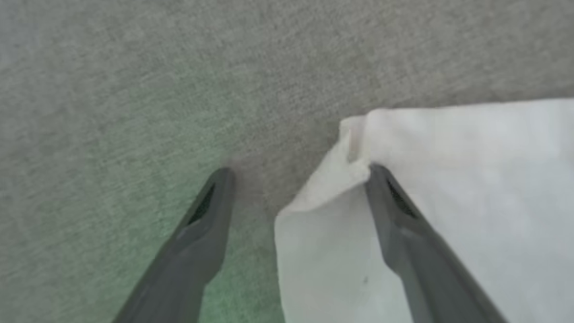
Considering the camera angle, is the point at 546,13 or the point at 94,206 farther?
the point at 94,206

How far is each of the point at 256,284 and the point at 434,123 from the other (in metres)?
0.081

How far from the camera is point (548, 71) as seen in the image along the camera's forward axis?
97 millimetres

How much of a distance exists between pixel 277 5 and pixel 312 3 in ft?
0.039

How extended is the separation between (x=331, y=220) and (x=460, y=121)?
0.164 ft

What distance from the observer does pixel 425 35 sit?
4.02 inches

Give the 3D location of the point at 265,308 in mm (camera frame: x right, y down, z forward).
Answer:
(-7, 51, 121)

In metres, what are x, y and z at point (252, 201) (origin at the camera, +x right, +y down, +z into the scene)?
(-0.012, 0.013, 0.117)

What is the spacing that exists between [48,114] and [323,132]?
0.104m

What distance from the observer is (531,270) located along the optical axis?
0.101 m

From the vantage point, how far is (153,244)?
12.5cm

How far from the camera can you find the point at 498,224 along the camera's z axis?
0.103 meters

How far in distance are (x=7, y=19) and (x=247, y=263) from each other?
13.3 centimetres

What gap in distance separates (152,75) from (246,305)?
0.088 m

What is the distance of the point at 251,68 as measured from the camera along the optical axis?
0.112 m

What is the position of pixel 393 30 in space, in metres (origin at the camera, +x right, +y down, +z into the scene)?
(0.035, -0.043, 0.103)

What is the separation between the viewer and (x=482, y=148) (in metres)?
0.097

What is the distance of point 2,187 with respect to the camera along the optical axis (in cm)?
13.3

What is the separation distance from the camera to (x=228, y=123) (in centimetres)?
11.5
